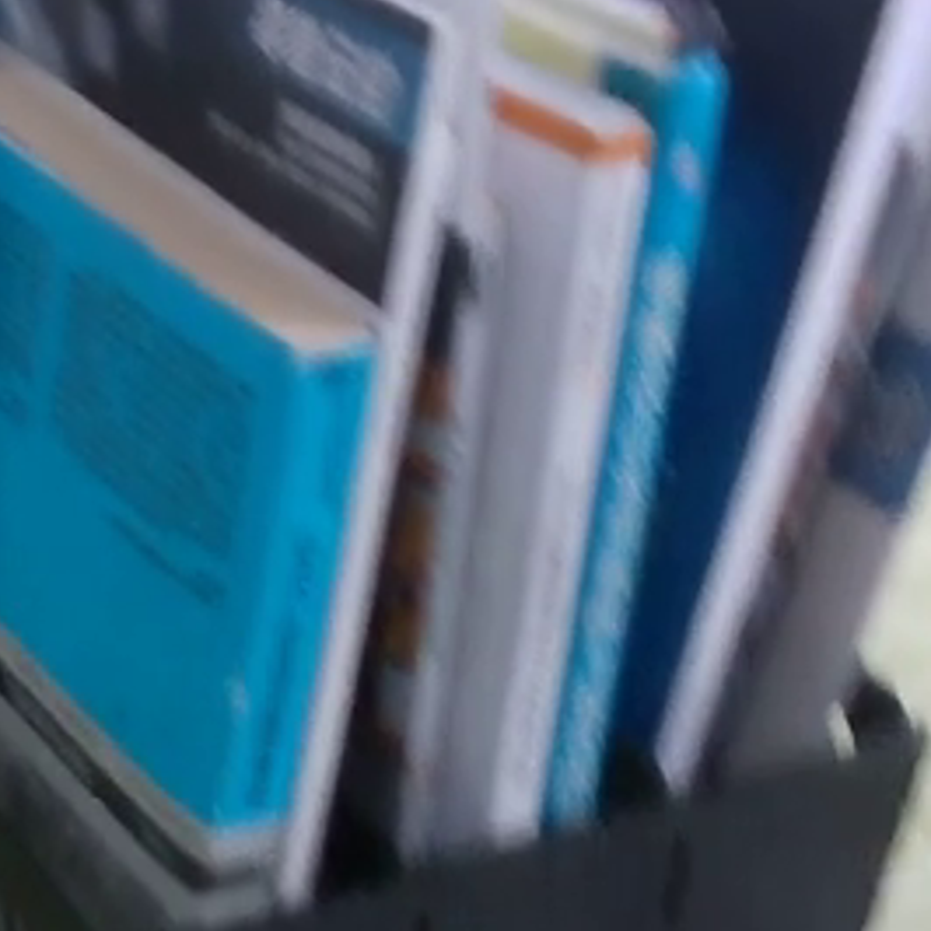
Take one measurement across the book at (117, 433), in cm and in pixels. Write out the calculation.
Actual size ≈ 14.6 cm
Edges: (93, 783), (138, 144)
Apparent size = √((138 - 93)² + (783 - 144)²) = 641 px
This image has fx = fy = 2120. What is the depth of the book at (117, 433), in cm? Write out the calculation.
Distance from the camera = focal length · actual size / apparent size = 2120 · 14.6 / 641 = 48.3 cm
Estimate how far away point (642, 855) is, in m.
0.539
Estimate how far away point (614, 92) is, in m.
0.426
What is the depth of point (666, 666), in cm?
55.1
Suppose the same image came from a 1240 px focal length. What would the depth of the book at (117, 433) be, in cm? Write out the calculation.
Distance from the camera = focal length · actual size / apparent size = 1240 · 14.6 / 641 = 28.2 cm
